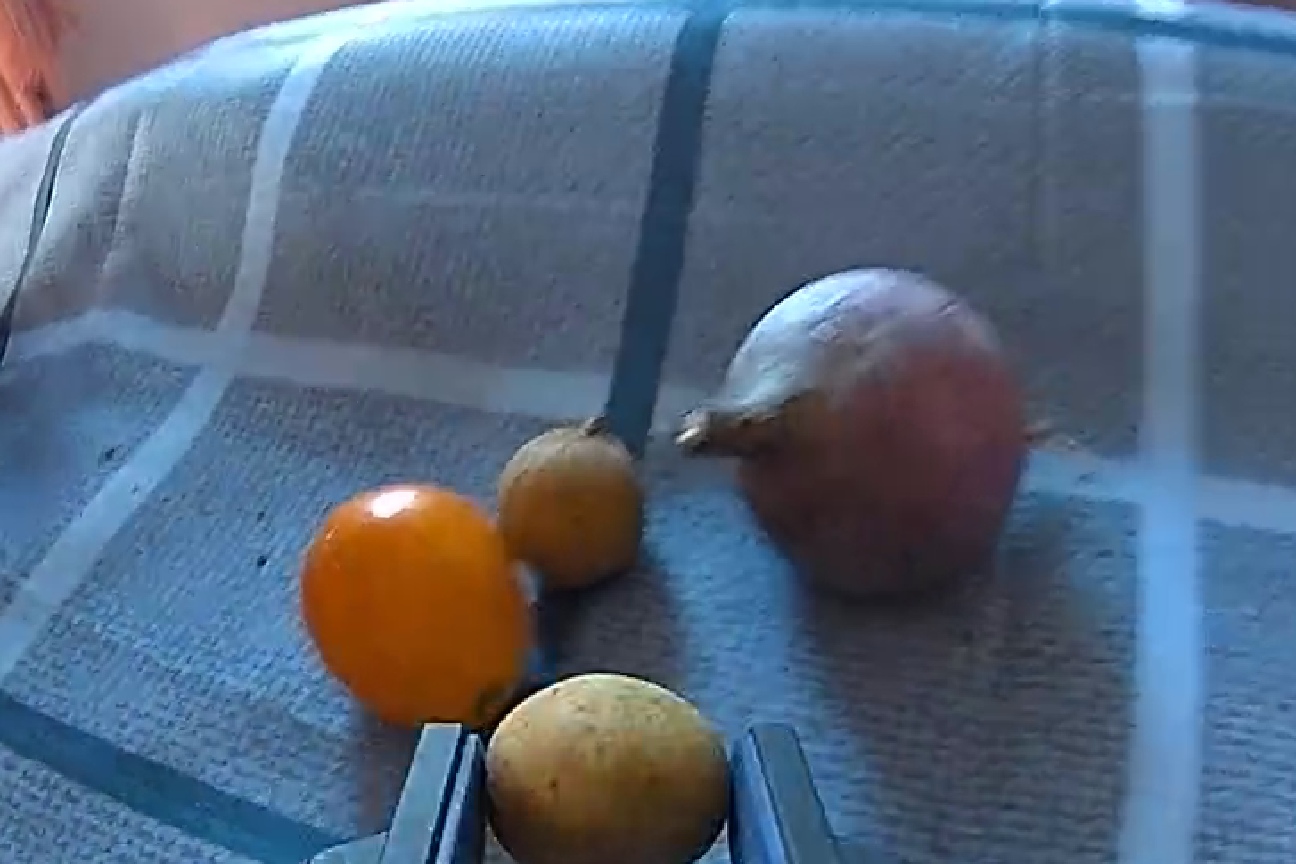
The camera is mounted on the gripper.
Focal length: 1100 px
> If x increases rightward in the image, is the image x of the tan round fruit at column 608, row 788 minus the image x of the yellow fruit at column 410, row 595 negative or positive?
positive
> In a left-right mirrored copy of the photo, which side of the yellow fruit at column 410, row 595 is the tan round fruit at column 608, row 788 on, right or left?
left
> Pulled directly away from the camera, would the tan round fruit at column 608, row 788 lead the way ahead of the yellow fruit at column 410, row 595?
no
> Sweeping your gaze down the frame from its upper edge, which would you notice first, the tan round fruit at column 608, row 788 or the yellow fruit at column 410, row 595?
the yellow fruit
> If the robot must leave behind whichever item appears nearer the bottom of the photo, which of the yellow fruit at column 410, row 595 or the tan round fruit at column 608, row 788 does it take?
the yellow fruit
